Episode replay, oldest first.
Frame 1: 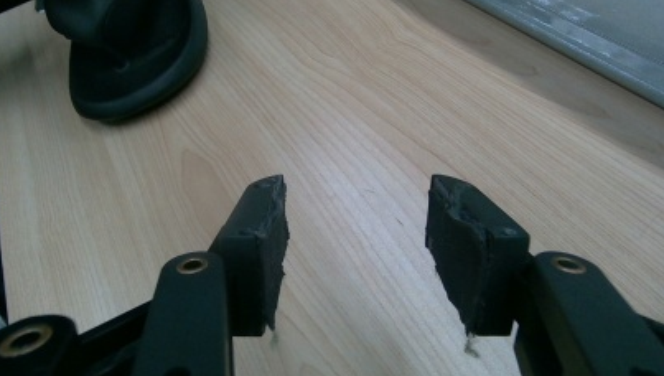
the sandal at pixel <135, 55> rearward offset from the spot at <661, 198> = 0.080 m.
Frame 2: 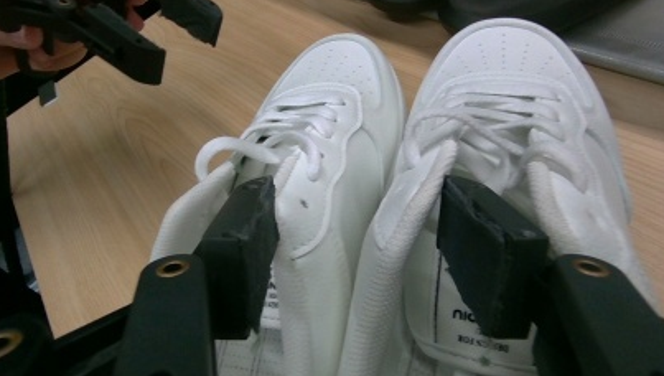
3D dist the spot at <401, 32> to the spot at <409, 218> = 0.267 m.
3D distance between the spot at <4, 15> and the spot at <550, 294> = 0.232 m.
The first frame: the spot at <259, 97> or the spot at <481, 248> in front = The spot at <481, 248>.
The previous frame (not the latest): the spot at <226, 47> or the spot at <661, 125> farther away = The spot at <226, 47>.
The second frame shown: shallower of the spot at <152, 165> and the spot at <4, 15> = The spot at <4, 15>.
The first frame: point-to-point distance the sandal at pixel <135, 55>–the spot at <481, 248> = 0.283 m.
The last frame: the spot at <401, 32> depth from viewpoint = 0.312 m.
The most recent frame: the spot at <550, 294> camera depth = 0.068 m.
